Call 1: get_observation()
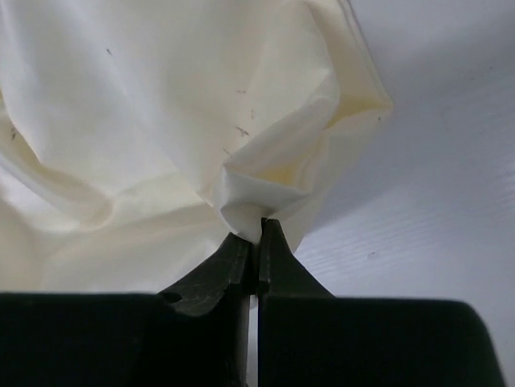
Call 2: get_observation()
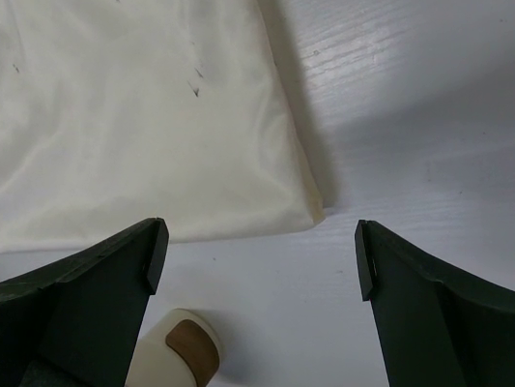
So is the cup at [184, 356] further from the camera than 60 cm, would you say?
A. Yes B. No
B
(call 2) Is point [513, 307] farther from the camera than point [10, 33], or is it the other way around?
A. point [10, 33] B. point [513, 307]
A
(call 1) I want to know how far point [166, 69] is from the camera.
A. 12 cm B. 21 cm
B
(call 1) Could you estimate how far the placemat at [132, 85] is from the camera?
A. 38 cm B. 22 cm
B
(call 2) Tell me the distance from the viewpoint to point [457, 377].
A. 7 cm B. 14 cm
A
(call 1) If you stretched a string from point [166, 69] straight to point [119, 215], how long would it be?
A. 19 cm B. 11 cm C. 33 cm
B
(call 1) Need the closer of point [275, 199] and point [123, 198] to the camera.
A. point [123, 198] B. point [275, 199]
B
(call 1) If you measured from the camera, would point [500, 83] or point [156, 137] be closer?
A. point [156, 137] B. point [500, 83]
B
